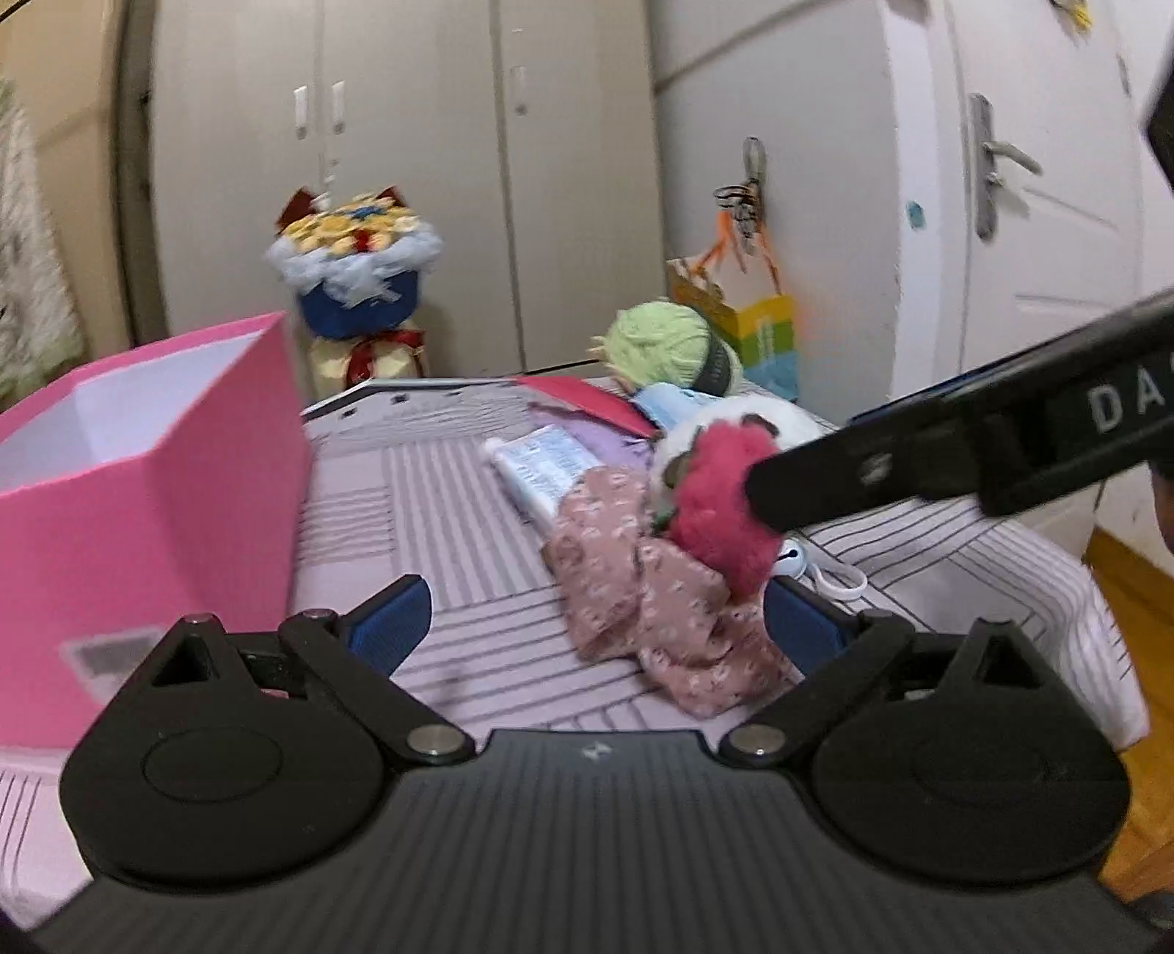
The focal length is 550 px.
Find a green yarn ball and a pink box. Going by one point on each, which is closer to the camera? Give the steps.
Green yarn ball: pixel (654, 343), depth ~ 35.7 cm
Pink box: pixel (156, 472), depth ~ 11.4 cm
Depths: 11.4 < 35.7
Answer: pink box
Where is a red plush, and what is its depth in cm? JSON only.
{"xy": [715, 528], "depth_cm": 17.0}
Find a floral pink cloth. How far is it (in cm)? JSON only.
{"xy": [637, 597], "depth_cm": 17.5}
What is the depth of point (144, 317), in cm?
90.9
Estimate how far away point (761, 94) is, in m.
0.762
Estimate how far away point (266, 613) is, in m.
0.186
